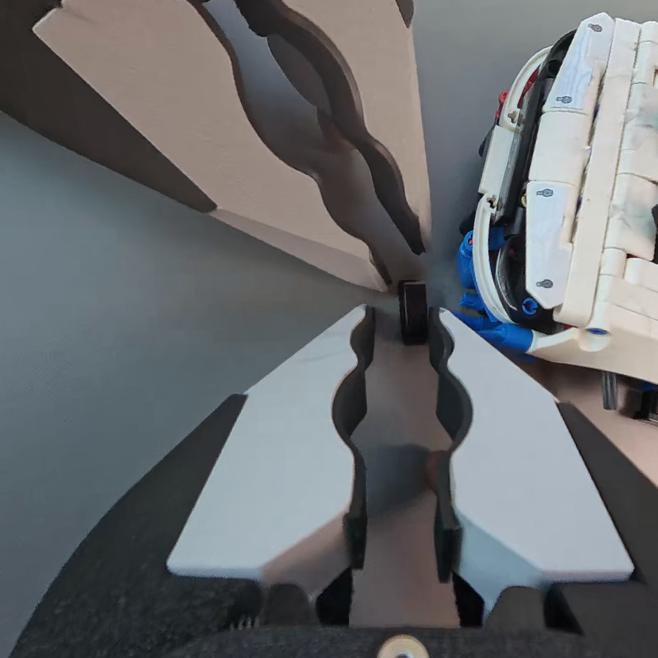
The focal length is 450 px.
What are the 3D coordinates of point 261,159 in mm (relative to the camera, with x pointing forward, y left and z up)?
(111, 14, 39)

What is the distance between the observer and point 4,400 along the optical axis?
14.4 cm

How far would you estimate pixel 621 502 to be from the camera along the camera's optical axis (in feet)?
0.210

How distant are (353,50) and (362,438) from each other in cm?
10.9

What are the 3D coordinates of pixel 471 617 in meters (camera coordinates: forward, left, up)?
(0.137, -0.047, -0.096)

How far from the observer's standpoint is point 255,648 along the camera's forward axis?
5.1cm

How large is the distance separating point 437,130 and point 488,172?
41 mm

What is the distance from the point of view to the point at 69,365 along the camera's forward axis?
14.7 centimetres

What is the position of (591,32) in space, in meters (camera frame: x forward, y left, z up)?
(0.132, -0.082, 0.092)

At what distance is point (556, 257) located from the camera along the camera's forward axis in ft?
0.383

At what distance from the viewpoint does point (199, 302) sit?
15.3cm

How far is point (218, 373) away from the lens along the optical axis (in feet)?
0.490

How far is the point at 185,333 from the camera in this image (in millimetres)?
151

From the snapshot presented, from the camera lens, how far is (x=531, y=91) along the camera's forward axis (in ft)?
0.453
